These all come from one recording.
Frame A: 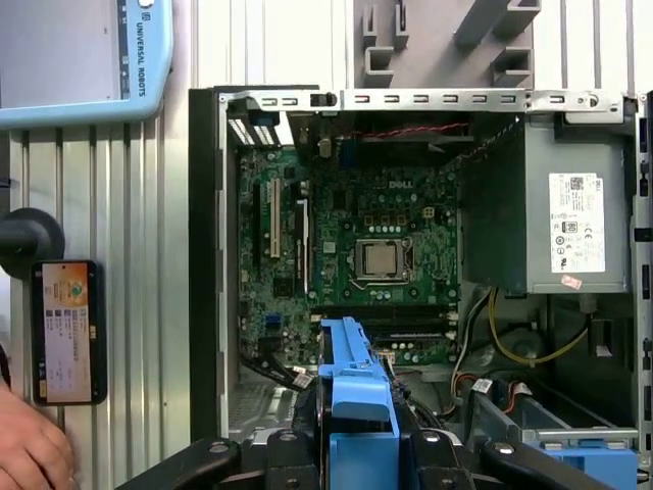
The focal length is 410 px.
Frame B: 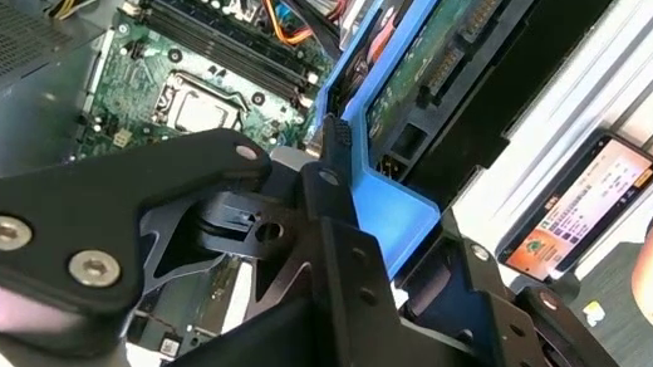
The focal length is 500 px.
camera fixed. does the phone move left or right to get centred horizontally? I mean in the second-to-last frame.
Right.

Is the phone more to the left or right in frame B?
Right.

